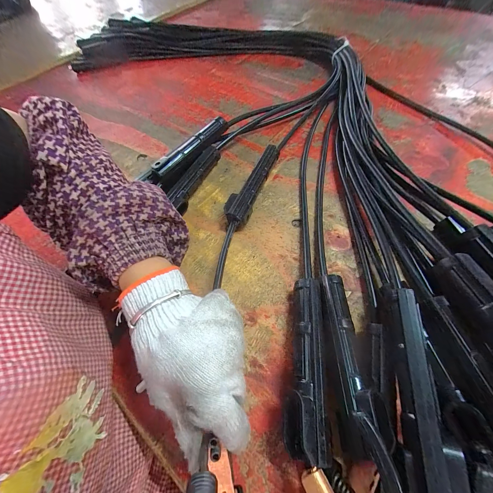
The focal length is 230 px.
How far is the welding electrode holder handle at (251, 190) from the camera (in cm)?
35.3
